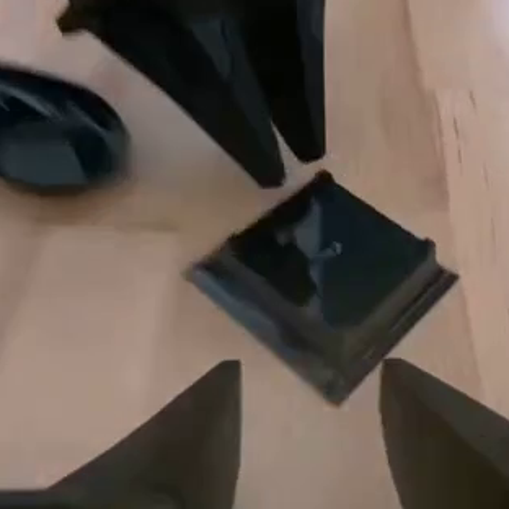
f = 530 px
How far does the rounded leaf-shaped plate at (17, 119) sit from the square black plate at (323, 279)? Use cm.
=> About 11.4 centimetres, straight-line.
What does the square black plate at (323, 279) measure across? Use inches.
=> 2.3 inches or so.
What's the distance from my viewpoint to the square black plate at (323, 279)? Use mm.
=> Looks like 158 millimetres.
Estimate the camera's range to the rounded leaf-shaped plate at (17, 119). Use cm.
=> The depth is 17.4 centimetres.
